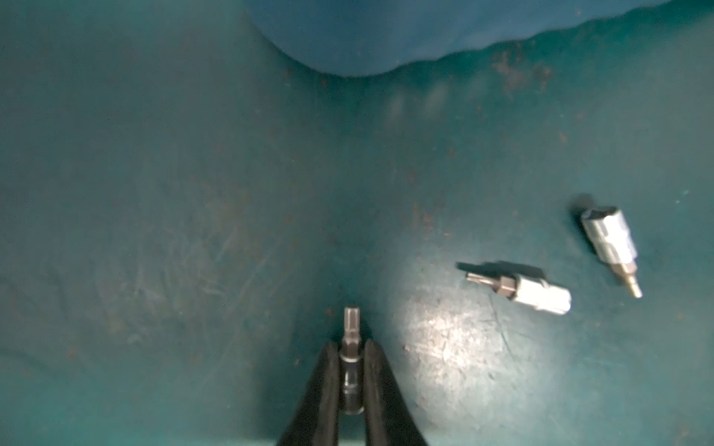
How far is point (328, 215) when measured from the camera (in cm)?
9.2

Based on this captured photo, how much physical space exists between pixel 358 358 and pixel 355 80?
3.66 inches

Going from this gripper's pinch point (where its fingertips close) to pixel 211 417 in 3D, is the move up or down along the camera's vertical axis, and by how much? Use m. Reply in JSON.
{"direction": "down", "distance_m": 0.021}

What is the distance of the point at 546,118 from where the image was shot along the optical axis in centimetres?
9.2

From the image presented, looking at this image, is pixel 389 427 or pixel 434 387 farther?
pixel 434 387

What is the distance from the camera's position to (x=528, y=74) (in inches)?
3.57

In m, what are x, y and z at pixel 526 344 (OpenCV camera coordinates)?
(0.066, 0.045, 0.095)

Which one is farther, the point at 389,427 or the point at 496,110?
the point at 496,110

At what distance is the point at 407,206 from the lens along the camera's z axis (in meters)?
0.092

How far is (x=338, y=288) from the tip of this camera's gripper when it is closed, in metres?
0.026

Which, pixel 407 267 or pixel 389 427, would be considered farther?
pixel 407 267

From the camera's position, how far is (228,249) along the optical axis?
0.092 m

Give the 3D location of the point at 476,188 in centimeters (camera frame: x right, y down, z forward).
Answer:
(4.5, -1.0, 9.2)

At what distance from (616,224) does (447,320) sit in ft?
0.219

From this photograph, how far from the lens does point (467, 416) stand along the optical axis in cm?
9.6

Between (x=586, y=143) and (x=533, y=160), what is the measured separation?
0.020 m

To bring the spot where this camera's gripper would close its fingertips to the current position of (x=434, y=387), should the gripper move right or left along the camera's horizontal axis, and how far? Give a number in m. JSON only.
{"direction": "right", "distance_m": 0.031}

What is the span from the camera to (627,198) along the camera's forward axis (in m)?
0.094

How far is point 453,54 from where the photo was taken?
0.295 feet

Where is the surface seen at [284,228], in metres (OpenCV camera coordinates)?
(-0.025, 0.004, 0.092)

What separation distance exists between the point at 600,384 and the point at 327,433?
0.109m

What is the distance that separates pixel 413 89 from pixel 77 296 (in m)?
0.142

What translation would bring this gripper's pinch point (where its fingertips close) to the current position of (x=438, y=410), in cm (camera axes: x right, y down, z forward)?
(3.3, 1.9, 0.1)

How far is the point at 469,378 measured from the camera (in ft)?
0.313

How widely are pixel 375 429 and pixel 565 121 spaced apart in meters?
0.113
